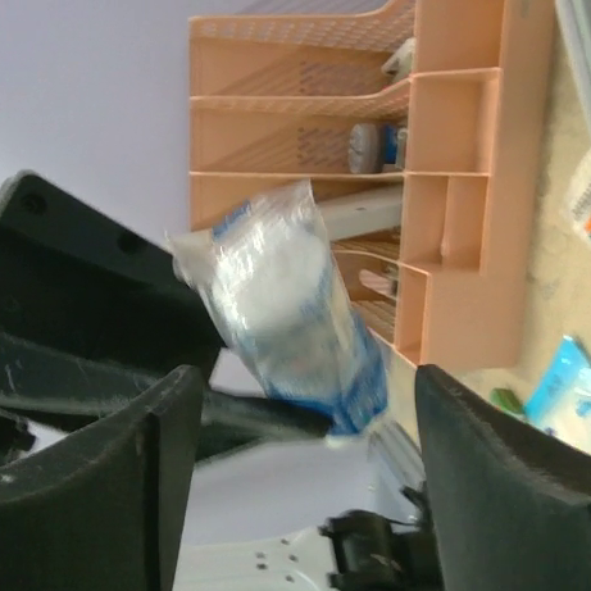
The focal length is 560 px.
### What lateral correction lines the TCP up with the crinkly blue plastic pack @ column 573, row 410? A rough figure will do.
19cm to the right

### How far must you still advance to be level with the crinkly blue plastic pack @ column 573, row 410? A rough figure will do.
11cm

